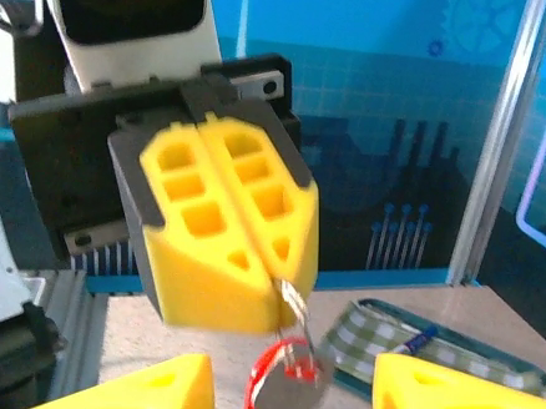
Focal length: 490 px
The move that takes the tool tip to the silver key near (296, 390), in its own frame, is 1 millimeter to the right, 23 millimeters down and 18 millimeters forward.
